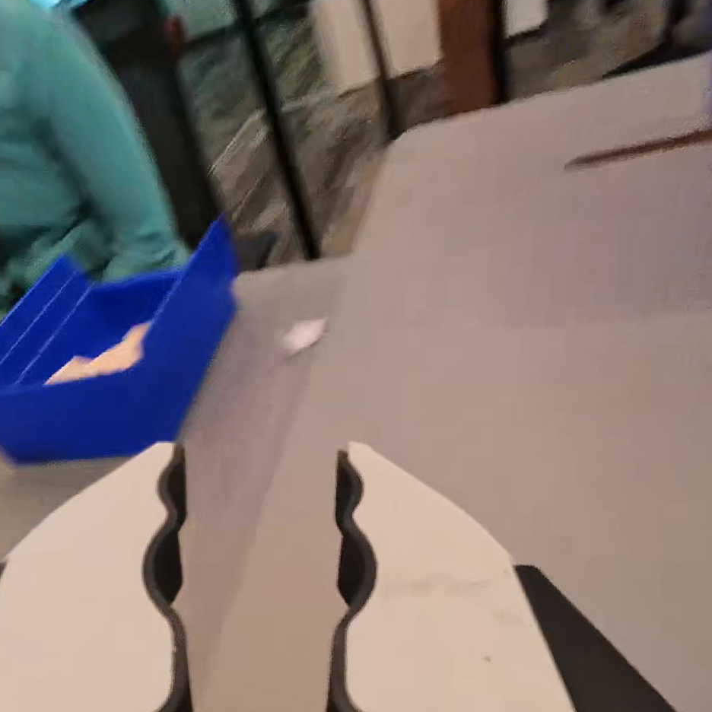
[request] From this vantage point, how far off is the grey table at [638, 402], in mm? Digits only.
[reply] 306
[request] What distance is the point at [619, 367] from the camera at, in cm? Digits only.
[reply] 32.9
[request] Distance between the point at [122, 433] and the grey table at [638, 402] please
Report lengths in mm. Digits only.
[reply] 408
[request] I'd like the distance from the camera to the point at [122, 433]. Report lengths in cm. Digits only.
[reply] 52.9
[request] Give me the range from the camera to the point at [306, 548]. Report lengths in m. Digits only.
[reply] 0.269
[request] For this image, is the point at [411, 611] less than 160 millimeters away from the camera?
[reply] Yes.
